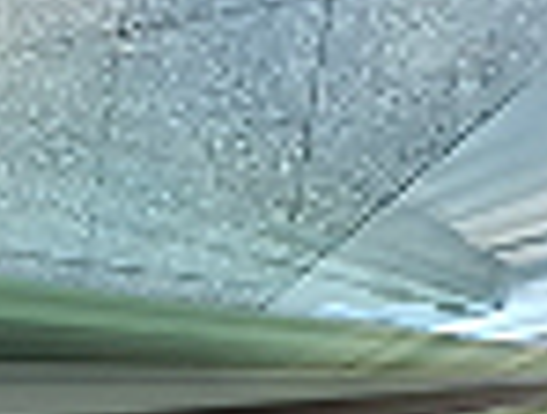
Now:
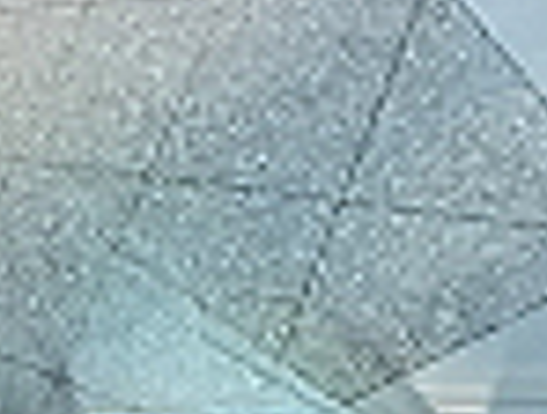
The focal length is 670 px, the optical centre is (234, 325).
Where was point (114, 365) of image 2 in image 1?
[136, 237]
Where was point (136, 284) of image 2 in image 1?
[137, 149]
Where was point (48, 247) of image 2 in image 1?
[41, 136]
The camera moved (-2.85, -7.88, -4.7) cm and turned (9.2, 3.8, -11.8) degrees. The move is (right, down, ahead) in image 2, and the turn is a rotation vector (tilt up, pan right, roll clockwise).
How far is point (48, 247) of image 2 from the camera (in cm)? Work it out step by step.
Same point in image 1: (41, 136)
Lens distortion: small
Without the rotation = (41, 136) rotated by (-9.2, -3.8, 11.8) degrees = (32, 206)
Parallax in y = 206 - 247 = -41 px
Pixels from centre = 206 - 325 = -119 px
Depth = (focal length * move down - pixels from centre * move ahead) / parallax = (670 * (-7.88) - (-119) * (-4.7)) / (-41) = (-5279.6 - 559.3) / (-41) = -5838.9 / (-41) = 142.4 cm
